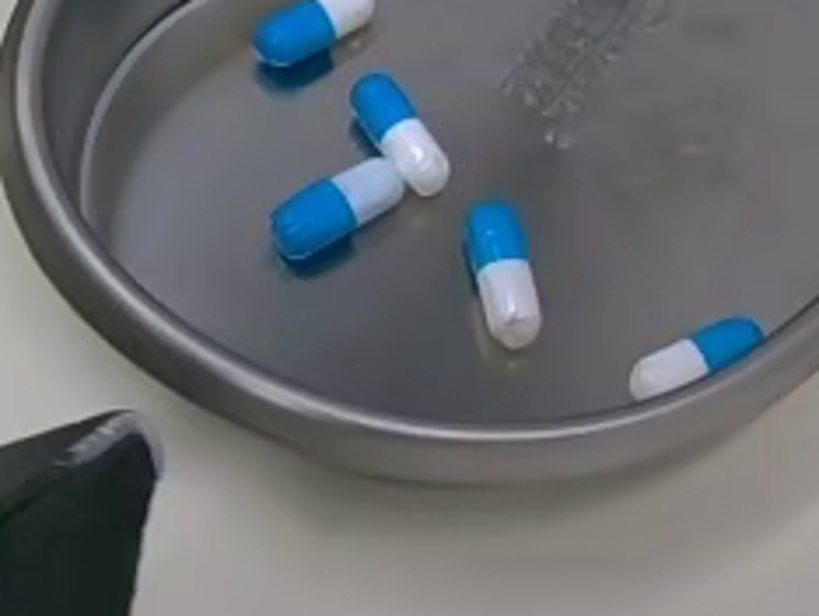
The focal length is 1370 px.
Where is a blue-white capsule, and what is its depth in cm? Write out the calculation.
Position in the image: (393, 124)
Edge pixels: (362, 78), (437, 192)
Span in the image = √((437 − 362)² + (192 − 78)²) = 136 px
Physical span ≈ 2.0 cm
Distance from the camera = focal length × physical span / span in the image = 1370 × 2.0 / 136 = 20.1 cm
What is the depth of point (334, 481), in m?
0.174
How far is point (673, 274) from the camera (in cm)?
19.5
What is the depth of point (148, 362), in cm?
15.5
